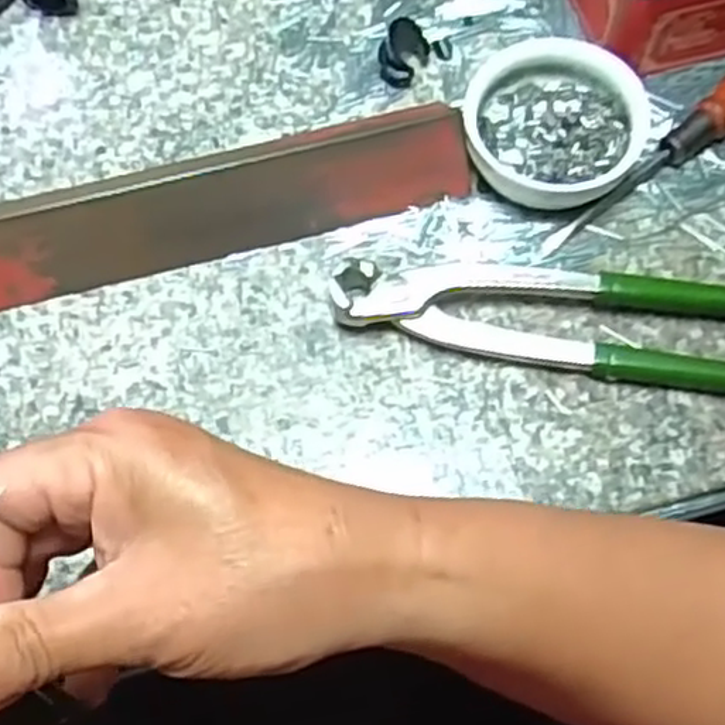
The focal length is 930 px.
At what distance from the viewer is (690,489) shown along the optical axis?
0.350 m

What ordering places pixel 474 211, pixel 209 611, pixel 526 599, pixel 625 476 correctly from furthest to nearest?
pixel 474 211
pixel 625 476
pixel 526 599
pixel 209 611

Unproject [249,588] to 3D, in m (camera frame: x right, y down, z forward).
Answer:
(-0.026, 0.052, 0.212)

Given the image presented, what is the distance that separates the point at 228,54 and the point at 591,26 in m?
0.163

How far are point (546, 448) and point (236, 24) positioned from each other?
24.3 cm

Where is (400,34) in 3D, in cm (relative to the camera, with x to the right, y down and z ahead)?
(1.6, -14.1, 41.0)

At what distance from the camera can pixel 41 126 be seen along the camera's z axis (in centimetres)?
41.6

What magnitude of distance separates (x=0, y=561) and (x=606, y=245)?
0.270m

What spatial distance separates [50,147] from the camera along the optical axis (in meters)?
0.411

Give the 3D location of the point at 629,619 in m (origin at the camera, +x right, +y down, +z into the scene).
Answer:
(0.073, 0.070, 0.251)

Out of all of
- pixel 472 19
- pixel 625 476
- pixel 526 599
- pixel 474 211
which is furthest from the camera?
pixel 472 19

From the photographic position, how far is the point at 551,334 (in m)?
0.373

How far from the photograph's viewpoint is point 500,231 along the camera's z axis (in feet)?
1.291

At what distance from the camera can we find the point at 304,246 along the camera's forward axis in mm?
390

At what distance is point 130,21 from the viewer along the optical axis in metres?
0.440

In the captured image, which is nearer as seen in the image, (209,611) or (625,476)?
(209,611)

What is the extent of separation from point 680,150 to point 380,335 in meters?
0.151

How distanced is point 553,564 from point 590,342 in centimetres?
14.0

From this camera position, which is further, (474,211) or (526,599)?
(474,211)

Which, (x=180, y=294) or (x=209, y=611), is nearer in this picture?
(x=209, y=611)

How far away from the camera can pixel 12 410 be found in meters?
0.361

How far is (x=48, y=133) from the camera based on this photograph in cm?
41.4

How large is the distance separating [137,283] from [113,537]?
0.181 m
